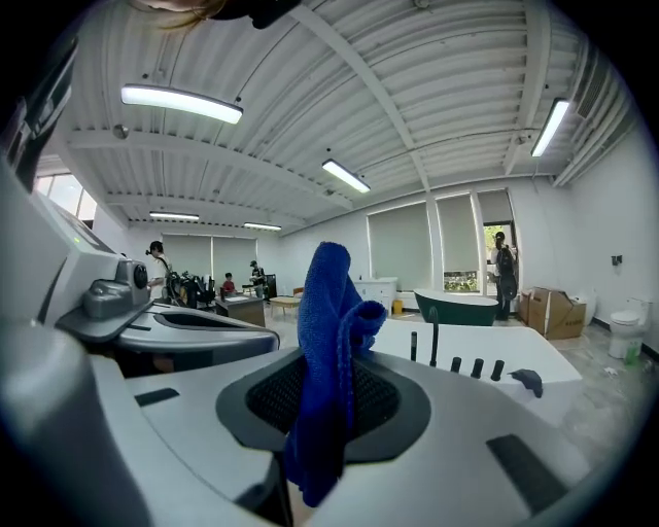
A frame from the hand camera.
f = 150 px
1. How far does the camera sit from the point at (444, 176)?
2.41 meters
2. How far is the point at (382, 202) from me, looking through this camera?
3.56 meters
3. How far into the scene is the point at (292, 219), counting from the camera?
4.54 meters
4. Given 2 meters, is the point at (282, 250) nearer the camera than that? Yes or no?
no
